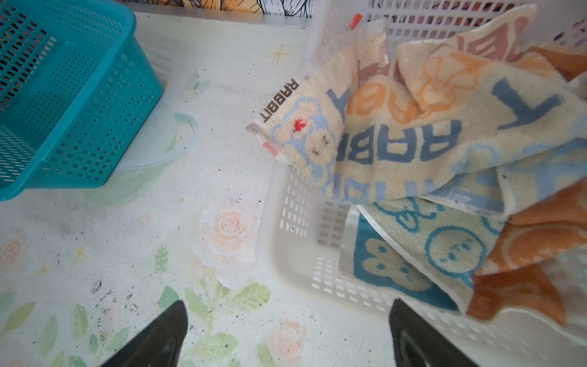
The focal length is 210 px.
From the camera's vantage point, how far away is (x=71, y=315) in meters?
0.296

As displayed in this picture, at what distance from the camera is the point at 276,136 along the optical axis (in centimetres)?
18.2

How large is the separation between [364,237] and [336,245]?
0.040 meters

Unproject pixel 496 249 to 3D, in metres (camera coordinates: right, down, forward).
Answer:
(0.188, 0.046, 0.185)

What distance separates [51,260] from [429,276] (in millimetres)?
518

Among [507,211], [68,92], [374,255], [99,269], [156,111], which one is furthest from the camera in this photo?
[68,92]

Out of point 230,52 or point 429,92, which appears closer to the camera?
point 429,92

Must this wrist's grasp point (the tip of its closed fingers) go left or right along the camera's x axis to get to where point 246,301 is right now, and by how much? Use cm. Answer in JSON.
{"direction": "left", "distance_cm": 5.2}

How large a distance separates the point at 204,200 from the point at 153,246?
0.096m

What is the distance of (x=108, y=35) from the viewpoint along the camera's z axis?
32.5 centimetres

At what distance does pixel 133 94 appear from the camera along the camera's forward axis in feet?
1.000

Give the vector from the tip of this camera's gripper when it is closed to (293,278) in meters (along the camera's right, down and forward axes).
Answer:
(0.006, 0.015, 0.075)

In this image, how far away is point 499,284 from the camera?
190mm

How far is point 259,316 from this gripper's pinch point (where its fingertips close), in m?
0.190

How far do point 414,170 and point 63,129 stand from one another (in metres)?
0.376

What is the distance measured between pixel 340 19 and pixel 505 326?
0.327 metres

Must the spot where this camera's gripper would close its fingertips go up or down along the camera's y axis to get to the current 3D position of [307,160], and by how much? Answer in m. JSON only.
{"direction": "up", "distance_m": 0.077}

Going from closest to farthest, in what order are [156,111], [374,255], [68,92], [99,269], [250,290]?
[374,255], [250,290], [99,269], [156,111], [68,92]

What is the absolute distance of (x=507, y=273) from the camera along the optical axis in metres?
0.188

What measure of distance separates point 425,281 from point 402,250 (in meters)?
0.031

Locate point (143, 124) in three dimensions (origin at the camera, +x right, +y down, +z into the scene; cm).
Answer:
(-24.6, -11.1, 35.0)

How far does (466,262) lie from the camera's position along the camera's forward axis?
0.183m

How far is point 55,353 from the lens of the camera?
0.945 feet

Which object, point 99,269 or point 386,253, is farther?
point 99,269

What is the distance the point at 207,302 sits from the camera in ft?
0.885

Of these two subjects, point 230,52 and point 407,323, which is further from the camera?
point 230,52

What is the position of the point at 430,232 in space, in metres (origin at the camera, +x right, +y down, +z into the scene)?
(0.147, 0.037, 0.212)
